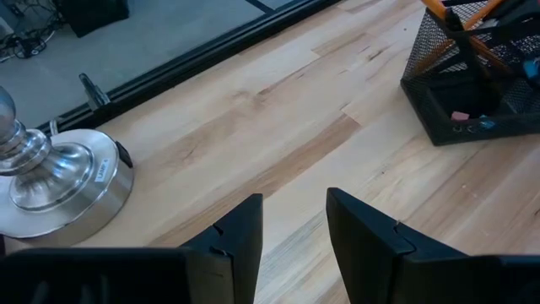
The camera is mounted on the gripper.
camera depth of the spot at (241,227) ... 70 millimetres
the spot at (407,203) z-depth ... 256 millimetres
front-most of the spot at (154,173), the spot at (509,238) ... The spot at (509,238)
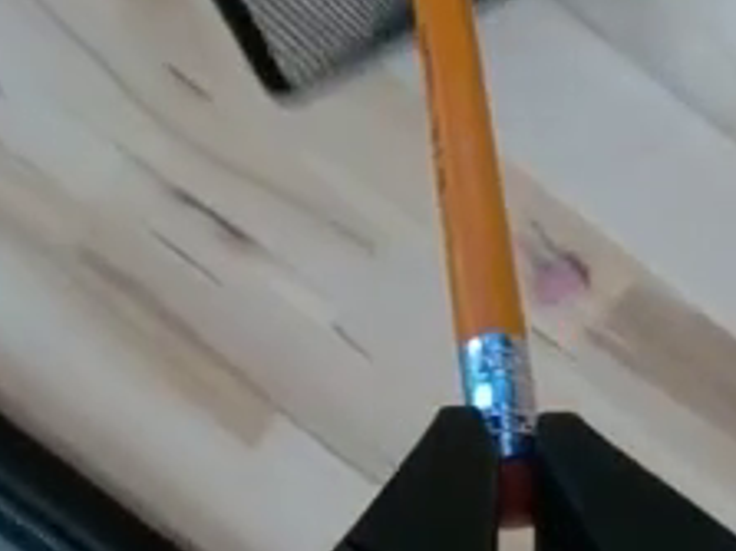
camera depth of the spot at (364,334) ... 342 millimetres
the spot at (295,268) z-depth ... 340 millimetres
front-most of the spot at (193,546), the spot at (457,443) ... The spot at (457,443)
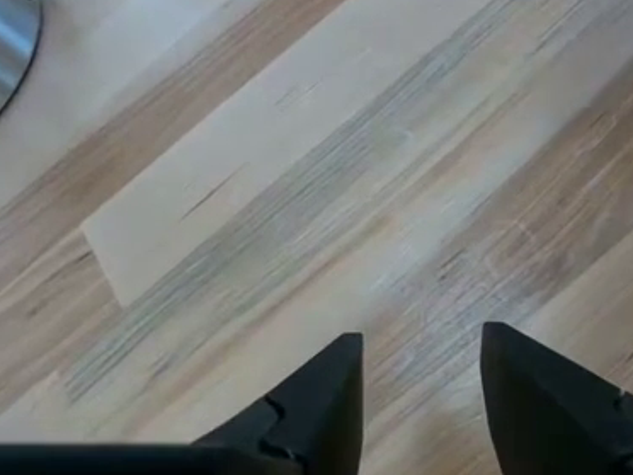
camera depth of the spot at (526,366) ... 80 millimetres
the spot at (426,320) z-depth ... 149 millimetres
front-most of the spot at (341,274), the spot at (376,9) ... The spot at (341,274)
